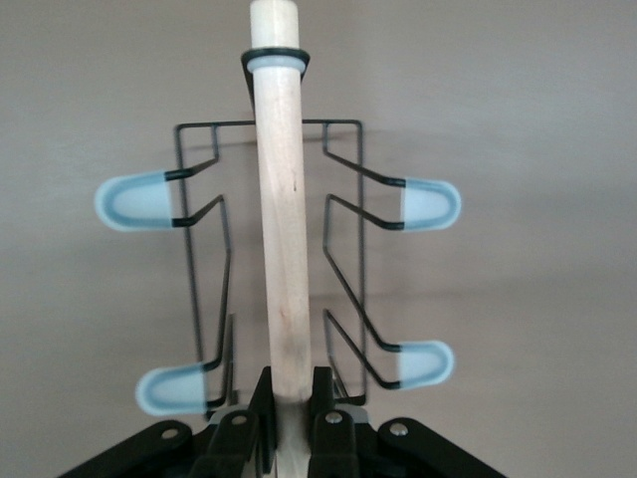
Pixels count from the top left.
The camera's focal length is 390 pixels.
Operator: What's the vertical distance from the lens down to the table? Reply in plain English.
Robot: It's 34.2 centimetres up.
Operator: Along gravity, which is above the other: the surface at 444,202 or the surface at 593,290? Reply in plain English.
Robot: It's the surface at 444,202.
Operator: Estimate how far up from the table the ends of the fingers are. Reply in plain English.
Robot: I'd estimate 19.0 centimetres.
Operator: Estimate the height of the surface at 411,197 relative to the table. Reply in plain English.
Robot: It's 19.8 centimetres up.
